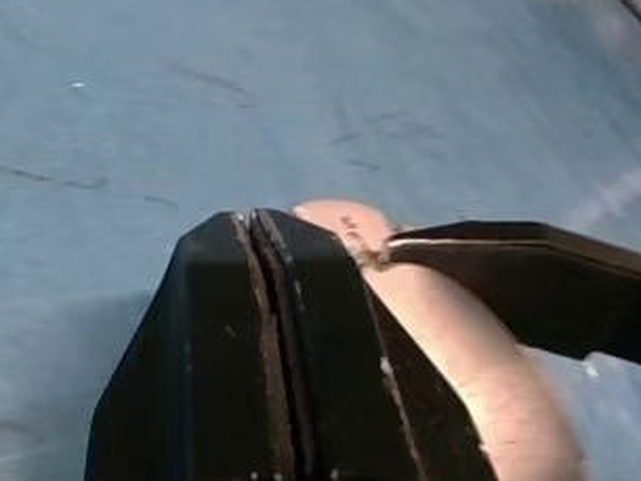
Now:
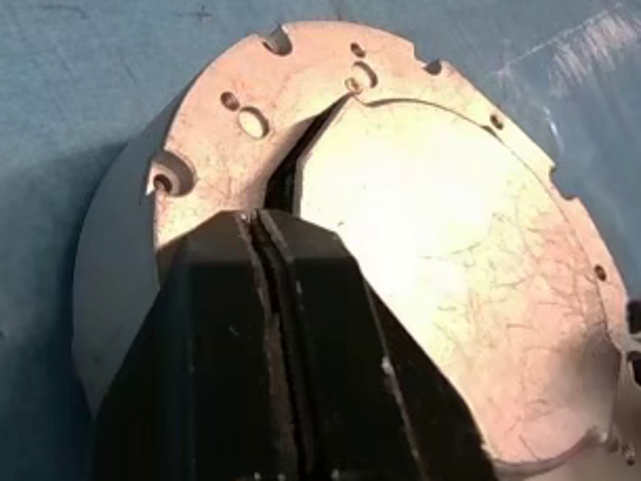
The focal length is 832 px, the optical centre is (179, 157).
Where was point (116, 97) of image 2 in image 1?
hidden
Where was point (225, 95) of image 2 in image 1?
hidden
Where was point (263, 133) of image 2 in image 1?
hidden
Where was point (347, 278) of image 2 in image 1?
on the gripper
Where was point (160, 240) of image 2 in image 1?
hidden
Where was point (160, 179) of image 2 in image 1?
hidden
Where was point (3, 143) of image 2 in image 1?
[110, 293]
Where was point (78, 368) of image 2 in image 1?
hidden
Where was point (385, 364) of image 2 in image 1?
on the gripper
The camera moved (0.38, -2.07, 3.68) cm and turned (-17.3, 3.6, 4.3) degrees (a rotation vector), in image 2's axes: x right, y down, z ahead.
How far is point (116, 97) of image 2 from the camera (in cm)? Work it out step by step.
In image 1: hidden, so can't triangulate
Depth by eye ≈ 15.7 cm
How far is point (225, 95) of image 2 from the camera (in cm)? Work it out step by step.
In image 1: hidden, so can't triangulate
Depth by eye ≈ 12.2 cm
